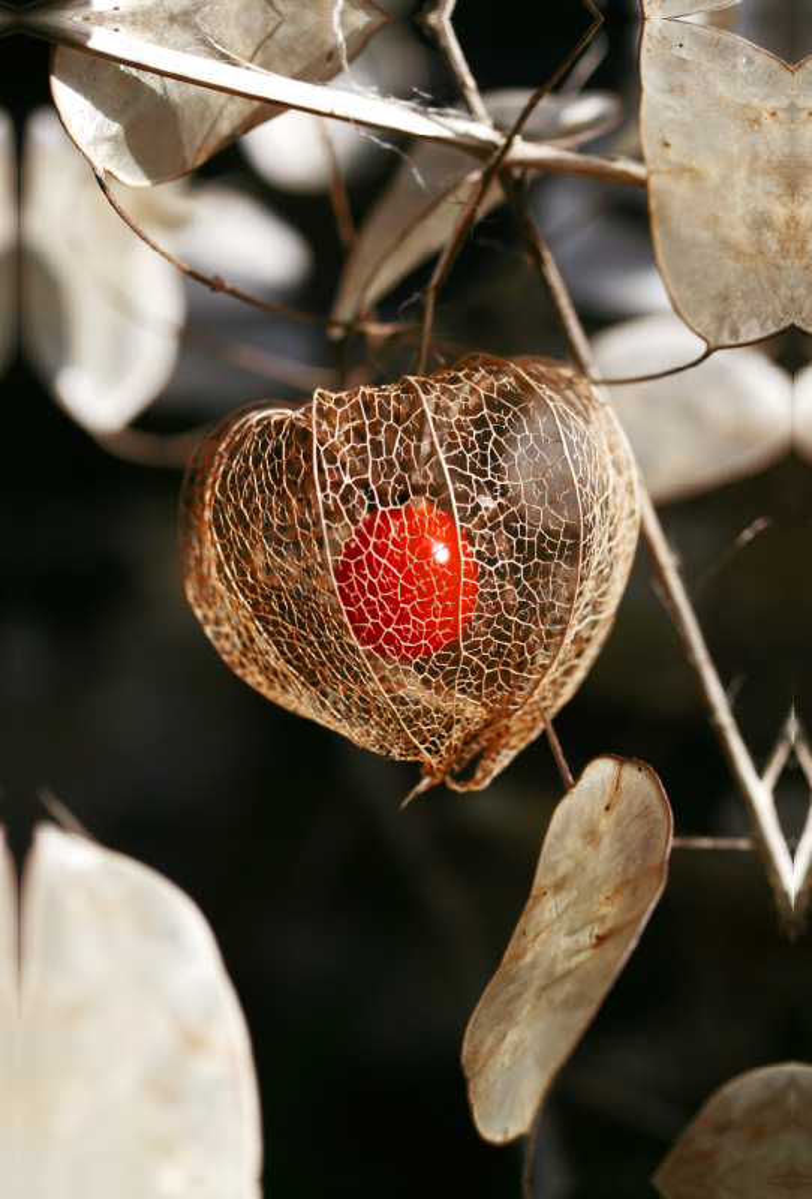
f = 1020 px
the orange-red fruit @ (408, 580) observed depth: 89 mm
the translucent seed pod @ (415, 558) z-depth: 89 mm
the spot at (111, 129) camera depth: 87 mm
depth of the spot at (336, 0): 97 mm
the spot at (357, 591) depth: 91 mm
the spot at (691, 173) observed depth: 79 mm
